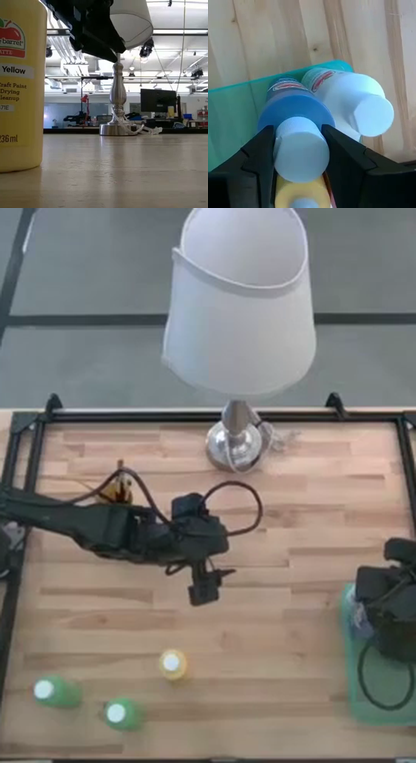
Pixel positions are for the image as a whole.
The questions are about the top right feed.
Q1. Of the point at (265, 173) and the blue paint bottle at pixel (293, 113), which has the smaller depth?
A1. point at (265, 173)

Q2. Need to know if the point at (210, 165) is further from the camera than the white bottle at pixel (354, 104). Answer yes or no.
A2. Yes.

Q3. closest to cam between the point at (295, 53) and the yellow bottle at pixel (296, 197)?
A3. yellow bottle at pixel (296, 197)

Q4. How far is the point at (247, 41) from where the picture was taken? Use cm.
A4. 25.5

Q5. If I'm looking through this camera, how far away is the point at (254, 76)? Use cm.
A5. 26.6

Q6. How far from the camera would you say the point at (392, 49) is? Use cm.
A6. 28.6

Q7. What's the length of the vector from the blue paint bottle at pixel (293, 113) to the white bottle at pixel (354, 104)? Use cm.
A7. 4.1

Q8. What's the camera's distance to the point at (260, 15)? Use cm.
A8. 25.0

